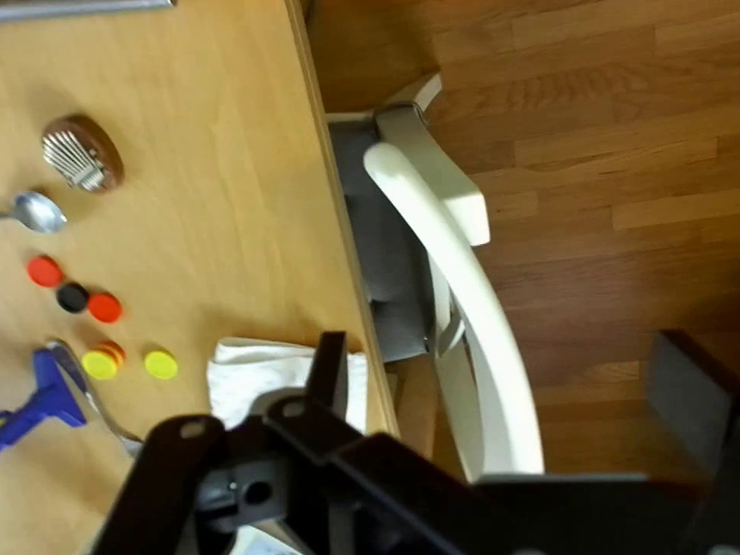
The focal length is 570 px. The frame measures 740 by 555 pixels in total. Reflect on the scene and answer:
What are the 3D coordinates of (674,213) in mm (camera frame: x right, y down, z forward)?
(666, -141, 1211)

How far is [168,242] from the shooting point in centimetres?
55.0

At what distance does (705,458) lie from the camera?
128 millimetres

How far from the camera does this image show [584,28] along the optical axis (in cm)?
108.4

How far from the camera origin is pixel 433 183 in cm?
34.1

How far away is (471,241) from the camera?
33.4 cm

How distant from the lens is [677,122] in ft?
3.708

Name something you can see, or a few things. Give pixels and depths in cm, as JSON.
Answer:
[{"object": "table", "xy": [237, 193], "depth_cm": 51.5}, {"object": "curved top rail", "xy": [470, 288], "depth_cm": 30.5}, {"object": "floor", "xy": [630, 155], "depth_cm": 117.3}]

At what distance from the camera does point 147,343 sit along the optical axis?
1.991 feet

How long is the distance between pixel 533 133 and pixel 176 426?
119.3 cm

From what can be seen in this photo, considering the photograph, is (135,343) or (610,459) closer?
(135,343)

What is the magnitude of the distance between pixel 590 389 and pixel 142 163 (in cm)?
127.2

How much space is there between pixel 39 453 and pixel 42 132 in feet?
1.321

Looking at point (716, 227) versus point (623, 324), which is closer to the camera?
point (716, 227)

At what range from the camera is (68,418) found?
2.102ft

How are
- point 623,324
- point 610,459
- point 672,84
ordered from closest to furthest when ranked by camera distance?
point 672,84 < point 623,324 < point 610,459

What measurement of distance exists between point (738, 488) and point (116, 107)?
52.4 centimetres

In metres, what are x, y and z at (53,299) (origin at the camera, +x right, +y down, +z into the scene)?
(-0.325, 0.023, 0.599)
